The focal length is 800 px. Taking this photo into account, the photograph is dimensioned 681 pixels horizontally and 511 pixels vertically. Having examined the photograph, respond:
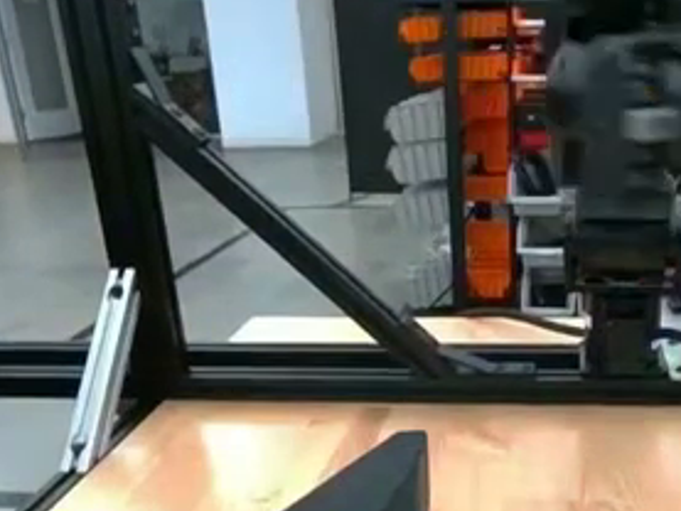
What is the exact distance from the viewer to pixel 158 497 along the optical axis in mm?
503

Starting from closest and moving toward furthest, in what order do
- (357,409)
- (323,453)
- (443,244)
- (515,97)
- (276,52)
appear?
(323,453), (357,409), (515,97), (443,244), (276,52)

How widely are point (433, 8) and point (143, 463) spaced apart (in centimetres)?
231.3

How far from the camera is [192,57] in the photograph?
17.457 ft

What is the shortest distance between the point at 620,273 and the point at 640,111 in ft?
0.971

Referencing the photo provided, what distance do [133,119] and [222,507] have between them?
0.274m

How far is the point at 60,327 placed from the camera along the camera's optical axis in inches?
120.12

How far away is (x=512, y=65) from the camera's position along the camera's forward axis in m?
2.474

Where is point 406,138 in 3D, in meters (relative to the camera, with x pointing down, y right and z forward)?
(-0.400, 0.241, 2.787)

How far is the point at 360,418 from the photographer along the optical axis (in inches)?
22.72

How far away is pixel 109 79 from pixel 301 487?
0.304 meters

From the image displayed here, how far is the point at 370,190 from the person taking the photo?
14.905 ft

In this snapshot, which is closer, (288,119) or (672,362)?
(672,362)

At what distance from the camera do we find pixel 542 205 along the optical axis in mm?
2344

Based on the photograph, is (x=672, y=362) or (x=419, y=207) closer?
(x=672, y=362)

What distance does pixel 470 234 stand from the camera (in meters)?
2.693

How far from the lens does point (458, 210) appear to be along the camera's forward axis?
2.667 m

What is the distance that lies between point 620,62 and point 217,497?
1.175ft

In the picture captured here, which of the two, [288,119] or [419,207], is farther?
[288,119]

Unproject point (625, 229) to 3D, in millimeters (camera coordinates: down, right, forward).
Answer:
(-18, 193, 516)

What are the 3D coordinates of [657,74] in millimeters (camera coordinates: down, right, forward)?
(-64, 111, 267)

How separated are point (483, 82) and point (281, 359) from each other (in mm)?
2046

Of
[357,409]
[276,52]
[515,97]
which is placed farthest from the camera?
[276,52]
